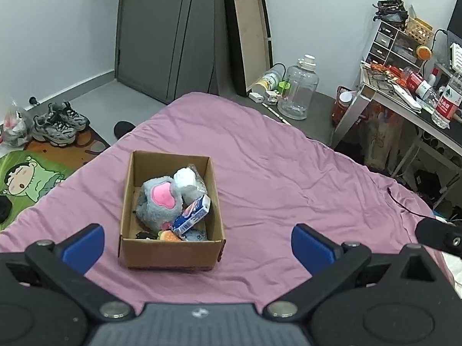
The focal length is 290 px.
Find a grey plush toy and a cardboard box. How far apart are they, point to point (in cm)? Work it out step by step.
Grey plush toy: pixel (160, 200), depth ~ 48.0 cm
Cardboard box: pixel (141, 254), depth ~ 41.4 cm
Difference in the image plane ~ 7.8 cm
Depth difference = 48.0 - 41.4 = 6.6 cm
Total distance = sqrt(difference in the image plane**2 + depth difference**2) = sqrt(7.8**2 + 6.6**2) = 10.2 cm
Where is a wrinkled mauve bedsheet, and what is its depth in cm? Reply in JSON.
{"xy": [278, 177], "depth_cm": 68.2}
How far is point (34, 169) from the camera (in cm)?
115.0
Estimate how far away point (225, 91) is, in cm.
102.7
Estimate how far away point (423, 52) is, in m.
0.75
